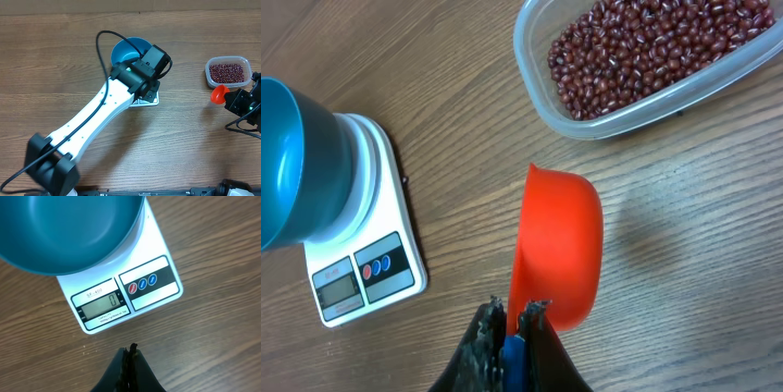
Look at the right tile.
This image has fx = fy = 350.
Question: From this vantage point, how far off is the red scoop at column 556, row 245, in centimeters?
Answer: 11.4 centimeters.

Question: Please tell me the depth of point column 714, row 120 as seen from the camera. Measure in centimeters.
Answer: 24.5 centimeters.

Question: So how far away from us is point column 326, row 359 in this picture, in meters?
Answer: 0.401 meters.

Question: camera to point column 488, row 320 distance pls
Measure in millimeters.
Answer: 81 millimeters.

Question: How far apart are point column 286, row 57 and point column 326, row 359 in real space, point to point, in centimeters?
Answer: 42.1 centimeters.

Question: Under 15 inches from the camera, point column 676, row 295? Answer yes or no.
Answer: Yes.

